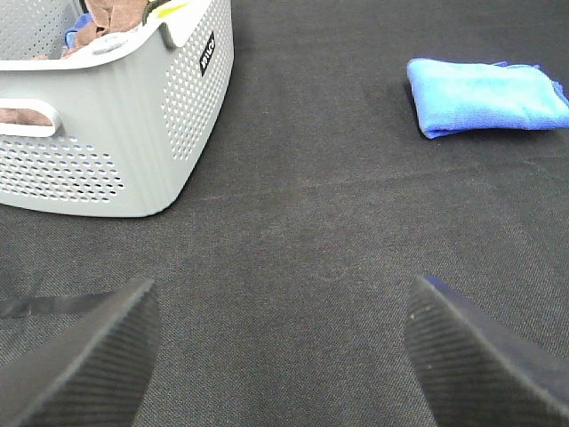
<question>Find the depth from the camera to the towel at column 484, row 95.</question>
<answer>51.0 centimetres</answer>
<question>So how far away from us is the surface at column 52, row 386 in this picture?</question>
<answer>6.9 centimetres</answer>
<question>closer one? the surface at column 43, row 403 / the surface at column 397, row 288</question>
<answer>the surface at column 43, row 403</answer>
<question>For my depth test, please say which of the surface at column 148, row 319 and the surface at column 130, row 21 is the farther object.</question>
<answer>the surface at column 130, row 21</answer>
